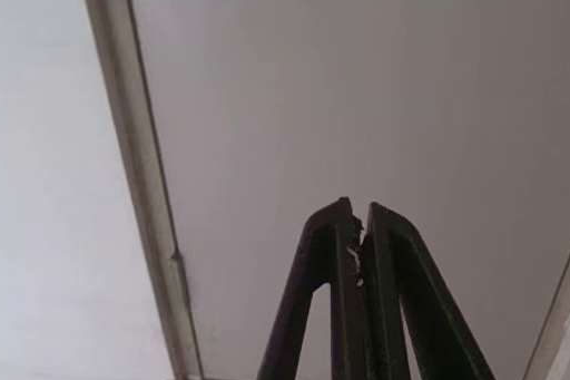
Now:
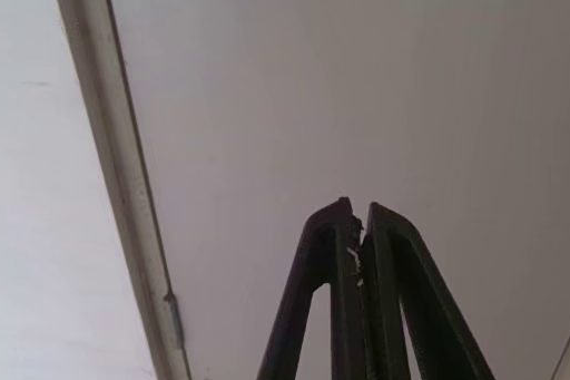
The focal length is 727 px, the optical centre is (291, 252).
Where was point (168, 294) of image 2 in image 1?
[175, 253]
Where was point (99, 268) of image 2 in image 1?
[110, 225]
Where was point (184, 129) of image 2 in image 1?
[191, 90]
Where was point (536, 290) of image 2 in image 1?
[521, 247]
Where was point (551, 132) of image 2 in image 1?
[532, 90]
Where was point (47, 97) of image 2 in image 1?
[64, 57]
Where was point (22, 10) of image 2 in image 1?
out of view
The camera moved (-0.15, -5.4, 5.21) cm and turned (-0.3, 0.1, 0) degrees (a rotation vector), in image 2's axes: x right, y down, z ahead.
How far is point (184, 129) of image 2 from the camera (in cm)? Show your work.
Same point in image 1: (191, 90)
Lens distortion: small
Corrected for the turn = (191, 90) rotated by (0.3, -0.1, 0) degrees = (190, 86)
Disparity in y = 86 - 129 = -43 px
Pixels from centre = 86 - 252 = -166 px
Depth = (focal length × move down - pixels from centre × move ahead) / disparity = (727 × (-5.4) - (-166) × 5.21) / (-43) = (-3925.8 - (-864.86)) / (-43) = -3060.94 / (-43) = 71.2 cm
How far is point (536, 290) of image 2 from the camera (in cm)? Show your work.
Same point in image 1: (521, 247)
Lens distortion: small
Corrected for the turn = (521, 247) rotated by (0.3, -0.1, 0) degrees = (520, 243)
Disparity in y = 243 - 290 = -47 px
Pixels from centre = 243 - 252 = -9 px
Depth = (focal length × move down - pixels from centre × move ahead) / disparity = (727 × (-5.4) - (-9) × 5.21) / (-47) = (-3925.8 - (-46.89)) / (-47) = -3878.91 / (-47) = 82.5 cm
